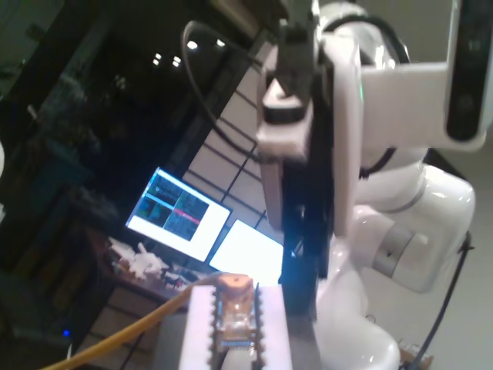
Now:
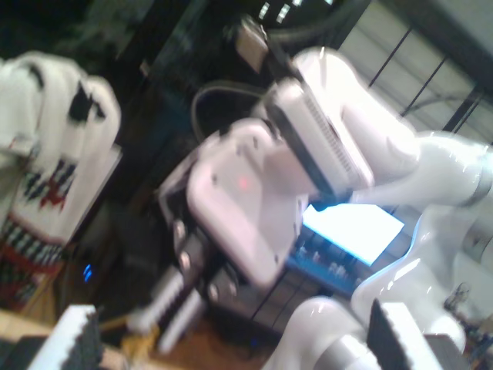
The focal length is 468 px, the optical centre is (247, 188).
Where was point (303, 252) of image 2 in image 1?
hidden
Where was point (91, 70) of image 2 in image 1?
out of view
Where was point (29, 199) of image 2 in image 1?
out of view
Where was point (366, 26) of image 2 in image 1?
[258, 74]
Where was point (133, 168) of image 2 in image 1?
[19, 227]
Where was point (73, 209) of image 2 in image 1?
out of view
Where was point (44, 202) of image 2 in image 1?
out of view
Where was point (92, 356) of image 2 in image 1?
on the gripper
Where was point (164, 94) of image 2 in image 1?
[53, 144]
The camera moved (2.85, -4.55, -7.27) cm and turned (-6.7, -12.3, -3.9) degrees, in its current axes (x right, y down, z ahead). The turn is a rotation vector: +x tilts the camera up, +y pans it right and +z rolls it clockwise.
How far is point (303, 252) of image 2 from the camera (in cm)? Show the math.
Same point in image 1: hidden, so can't triangulate
Estimated depth ≈ 238.0 cm
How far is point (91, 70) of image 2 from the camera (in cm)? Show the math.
Same point in image 1: out of view, so can't triangulate
Estimated depth ≈ 244.8 cm
